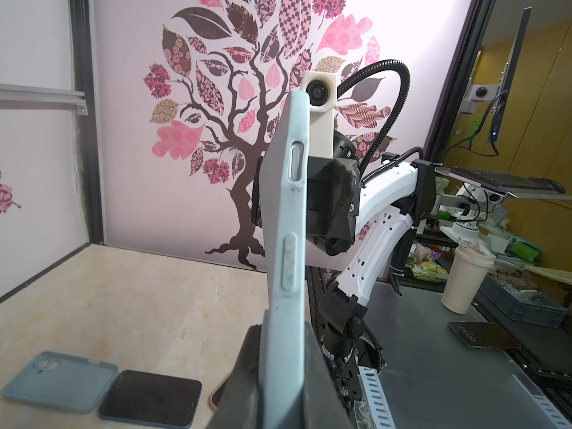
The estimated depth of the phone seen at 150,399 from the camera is 41.1 cm.
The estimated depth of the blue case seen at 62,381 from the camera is 42.1 cm.
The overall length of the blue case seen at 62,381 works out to 15.4 cm.
